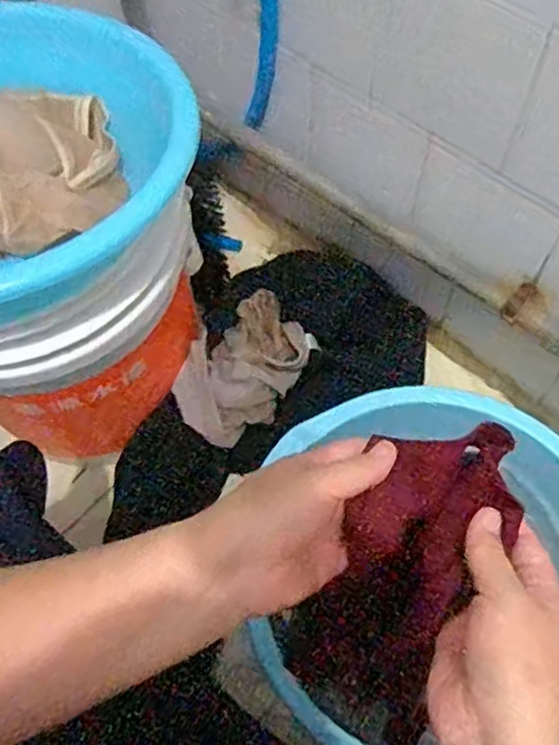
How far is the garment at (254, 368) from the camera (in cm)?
76.4
